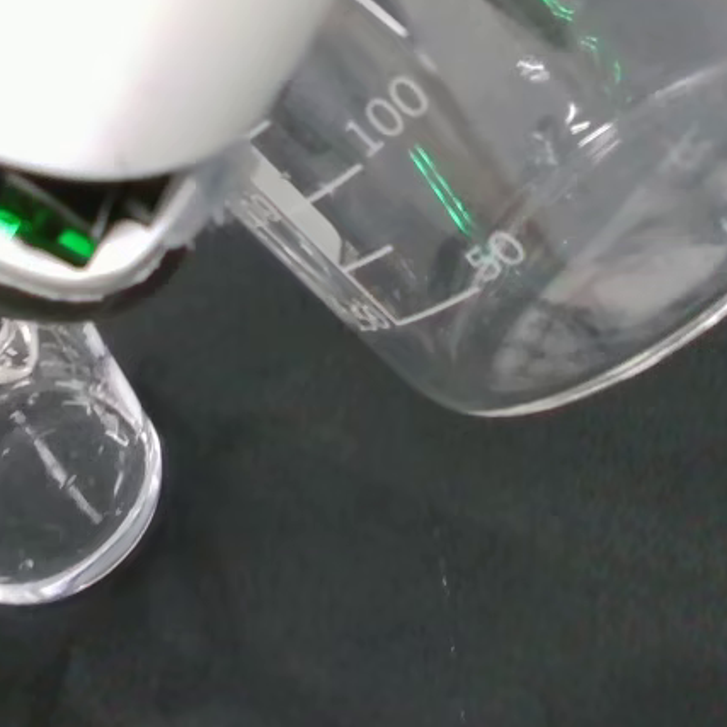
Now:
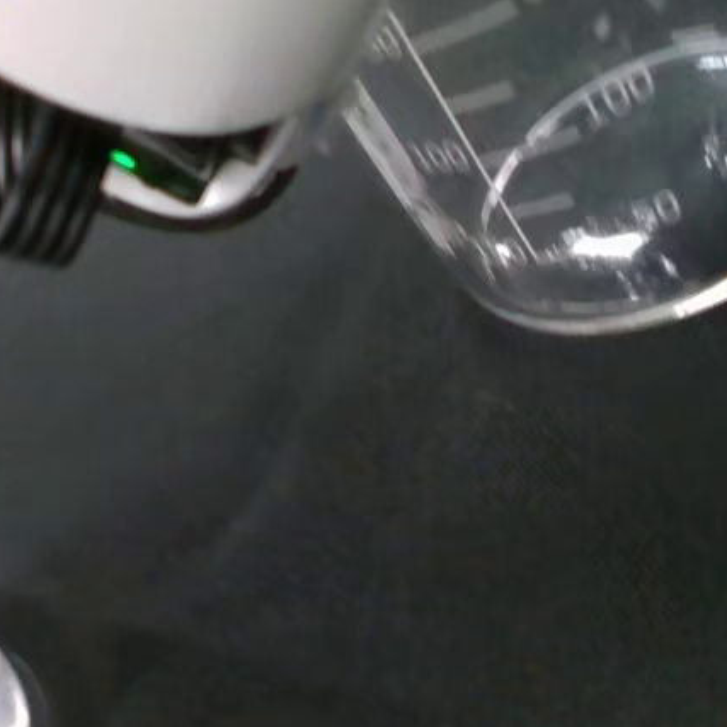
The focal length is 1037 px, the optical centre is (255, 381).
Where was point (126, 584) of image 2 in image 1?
[216, 387]
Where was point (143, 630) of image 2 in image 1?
[231, 418]
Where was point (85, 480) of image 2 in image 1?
[177, 311]
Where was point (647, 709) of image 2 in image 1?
[524, 511]
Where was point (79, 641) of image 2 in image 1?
[182, 414]
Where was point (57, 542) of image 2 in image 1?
[157, 347]
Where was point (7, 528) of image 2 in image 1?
[112, 327]
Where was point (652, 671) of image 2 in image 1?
[529, 496]
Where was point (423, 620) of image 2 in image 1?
[414, 449]
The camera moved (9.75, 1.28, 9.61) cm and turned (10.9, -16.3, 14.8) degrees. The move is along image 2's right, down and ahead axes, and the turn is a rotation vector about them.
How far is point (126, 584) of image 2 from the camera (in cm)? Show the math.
In image 1: (216, 387)
Lens distortion: small
With the camera's turn undone = (216, 387) rotated by (-10.9, 16.3, -14.8) degrees = (546, 560)
Shift in x = 546 − 126 = 420 px
Pixels from centre = 546 − 255 = 291 px
Depth = (focal length × move right − pixels from centre × move ahead) / shift = (1037 × 9.75 − 291 × 9.61) / 420 = (10110.75 − 2796.51) / 420 = 7314.24 / 420 = 17.4 cm
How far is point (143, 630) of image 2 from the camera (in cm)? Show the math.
In image 1: (231, 418)
Lens distortion: small
With the camera's turn undone = (231, 418) rotated by (-10.9, 16.3, -14.8) degrees = (571, 589)
Shift in x = 571 − 143 = 428 px
Pixels from centre = 571 − 255 = 316 px
Depth = (focal length × move right − pixels from centre × move ahead) / shift = (1037 × 9.75 − 316 × 9.61) / 428 = (10110.75 − 3036.76) / 428 = 7073.99 / 428 = 16.5 cm
